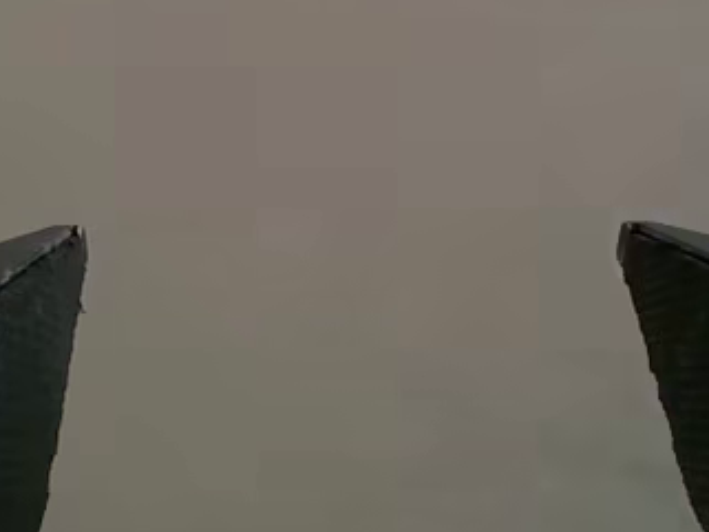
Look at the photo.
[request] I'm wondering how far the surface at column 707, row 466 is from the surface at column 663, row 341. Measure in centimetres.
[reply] 1.4 centimetres
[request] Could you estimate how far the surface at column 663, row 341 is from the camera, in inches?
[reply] 3.9 inches
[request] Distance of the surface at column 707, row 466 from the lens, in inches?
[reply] 3.6 inches
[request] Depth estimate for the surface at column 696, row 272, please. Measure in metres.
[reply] 0.090 metres
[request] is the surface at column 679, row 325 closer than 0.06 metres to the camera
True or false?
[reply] False
